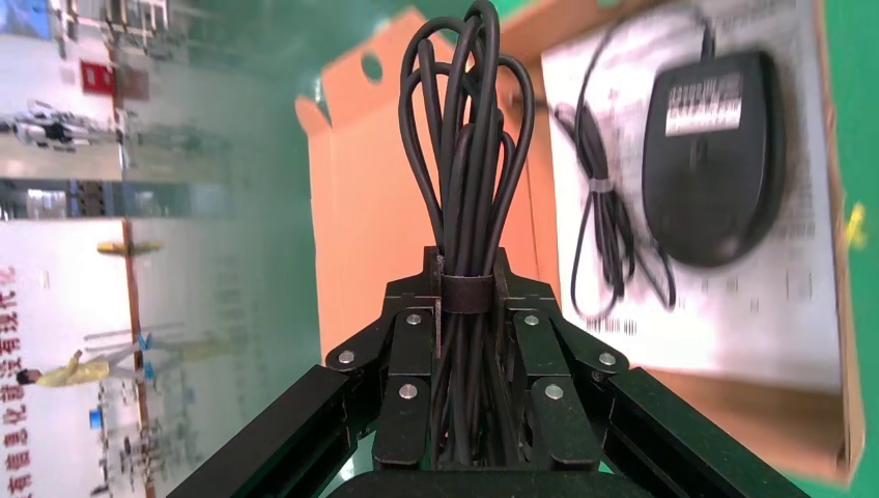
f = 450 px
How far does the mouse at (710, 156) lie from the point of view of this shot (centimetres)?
about 22.1 centimetres
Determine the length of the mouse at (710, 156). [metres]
about 0.103 metres
